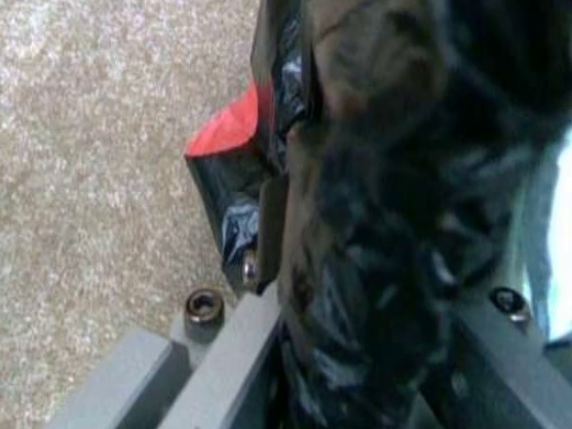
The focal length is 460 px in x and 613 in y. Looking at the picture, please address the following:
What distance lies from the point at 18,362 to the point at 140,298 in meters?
0.063

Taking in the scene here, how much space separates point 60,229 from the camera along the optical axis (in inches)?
9.82

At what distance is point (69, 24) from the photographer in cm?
27.5

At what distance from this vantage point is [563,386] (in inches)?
3.34

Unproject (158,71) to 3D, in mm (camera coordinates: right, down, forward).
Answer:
(-79, -67, 281)

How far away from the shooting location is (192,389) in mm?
84

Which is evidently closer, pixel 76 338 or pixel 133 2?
pixel 76 338

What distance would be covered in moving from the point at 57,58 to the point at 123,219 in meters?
0.086

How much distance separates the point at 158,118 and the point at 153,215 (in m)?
0.046

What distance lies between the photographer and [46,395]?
231mm

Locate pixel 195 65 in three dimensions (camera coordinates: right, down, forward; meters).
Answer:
(-0.058, -0.071, 0.287)

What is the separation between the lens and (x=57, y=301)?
24.1 cm

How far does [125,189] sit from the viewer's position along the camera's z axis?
0.262 metres

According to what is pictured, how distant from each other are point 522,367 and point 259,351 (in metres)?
0.050

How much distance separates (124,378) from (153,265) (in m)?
0.177

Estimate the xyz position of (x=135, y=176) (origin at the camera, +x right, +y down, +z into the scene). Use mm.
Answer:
(-87, -17, 264)

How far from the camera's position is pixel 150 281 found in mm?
254

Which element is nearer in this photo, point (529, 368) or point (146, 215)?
point (529, 368)

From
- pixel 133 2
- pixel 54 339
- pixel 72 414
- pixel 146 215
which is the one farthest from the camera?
pixel 133 2

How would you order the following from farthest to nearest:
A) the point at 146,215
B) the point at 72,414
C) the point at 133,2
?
the point at 133,2
the point at 146,215
the point at 72,414

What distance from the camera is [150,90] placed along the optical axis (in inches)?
10.91

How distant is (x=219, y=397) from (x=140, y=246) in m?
0.187
